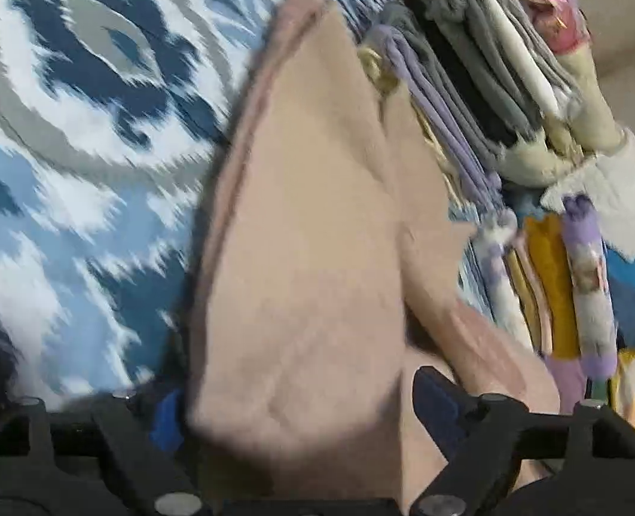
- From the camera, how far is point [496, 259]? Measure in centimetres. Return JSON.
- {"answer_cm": 57.2}
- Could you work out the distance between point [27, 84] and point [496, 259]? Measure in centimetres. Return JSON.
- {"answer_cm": 56.8}
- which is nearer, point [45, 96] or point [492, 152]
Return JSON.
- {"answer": "point [45, 96]"}
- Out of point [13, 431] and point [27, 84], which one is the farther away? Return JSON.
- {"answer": "point [27, 84]"}
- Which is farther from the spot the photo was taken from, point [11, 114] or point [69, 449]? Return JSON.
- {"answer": "point [11, 114]"}
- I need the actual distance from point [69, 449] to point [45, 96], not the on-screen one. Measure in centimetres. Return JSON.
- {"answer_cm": 11.8}
